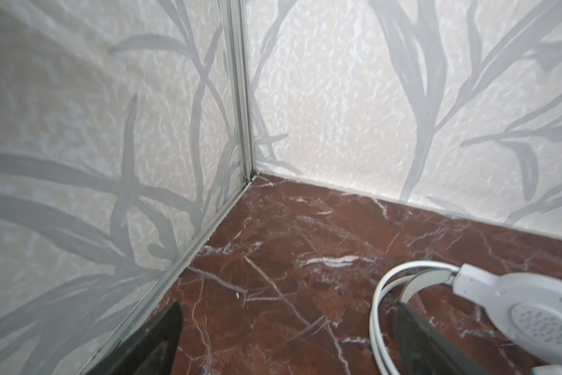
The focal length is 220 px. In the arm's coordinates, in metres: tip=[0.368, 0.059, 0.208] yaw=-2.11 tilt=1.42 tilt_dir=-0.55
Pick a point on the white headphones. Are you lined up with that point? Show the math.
White headphones: at (528, 317)
Where the gripper would land if it went straight down: below the picture
Gap right in the picture ≈ 0.278 m
Gap up in the picture ≈ 0.071 m
Picture right, in the arm's axes = (cos(yaw), sin(yaw)) = (cos(-2.11), sin(-2.11)) = (-0.513, -0.858)
Picture up, in the arm's axes = (-sin(yaw), cos(yaw)) = (0.858, -0.513)
Move = gap right × picture right + gap up × picture up = 0.278 × (-0.513, -0.858) + 0.071 × (0.858, -0.513) = (-0.082, -0.275) m
Goal = tip + move = (0.368, 0.059) + (-0.082, -0.275) = (0.286, -0.216) m
Distance to move = √((-0.082)² + (-0.275)²) = 0.287 m
Lined up (within 0.02 m)? 0.287 ≥ 0.02, so no
